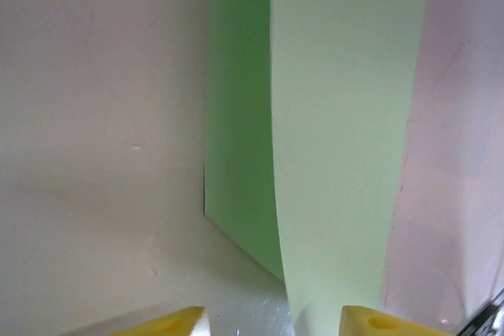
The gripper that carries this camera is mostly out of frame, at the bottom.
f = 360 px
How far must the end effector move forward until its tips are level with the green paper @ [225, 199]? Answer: 2.7 centimeters
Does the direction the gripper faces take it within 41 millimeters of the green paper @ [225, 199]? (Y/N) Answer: Y
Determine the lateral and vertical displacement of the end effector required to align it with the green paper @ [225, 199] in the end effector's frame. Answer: 1.4 centimeters to the left, 2.2 centimeters up
